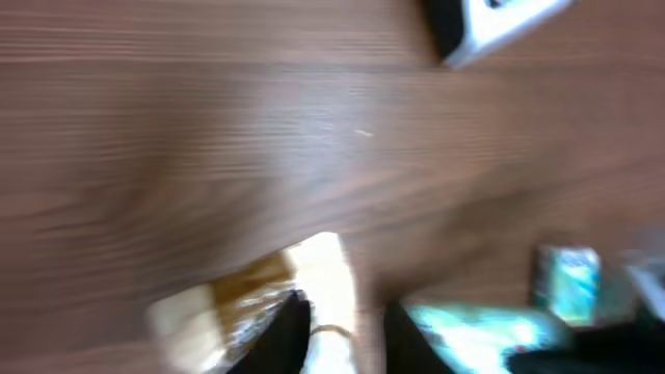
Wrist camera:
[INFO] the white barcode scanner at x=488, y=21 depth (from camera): 23 cm.
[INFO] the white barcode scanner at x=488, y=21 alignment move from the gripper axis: Right by 11 cm and up by 7 cm.
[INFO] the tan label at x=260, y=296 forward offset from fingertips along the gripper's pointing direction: 13 cm.
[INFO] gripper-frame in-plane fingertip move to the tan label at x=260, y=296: Left by 6 cm and down by 12 cm.
